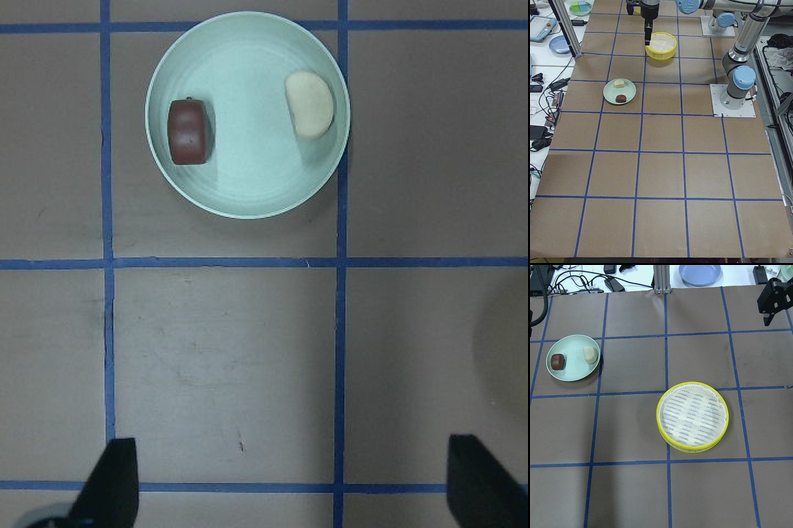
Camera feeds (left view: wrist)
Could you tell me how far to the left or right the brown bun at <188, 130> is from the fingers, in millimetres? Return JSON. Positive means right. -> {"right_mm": -70}
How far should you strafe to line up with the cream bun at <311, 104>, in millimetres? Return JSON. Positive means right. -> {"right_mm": 45}
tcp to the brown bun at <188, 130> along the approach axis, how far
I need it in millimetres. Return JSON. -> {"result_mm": 337}
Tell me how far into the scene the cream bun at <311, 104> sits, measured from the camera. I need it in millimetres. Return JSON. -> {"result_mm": 477}
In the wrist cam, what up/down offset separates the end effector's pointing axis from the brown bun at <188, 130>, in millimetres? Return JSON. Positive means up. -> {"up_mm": 151}
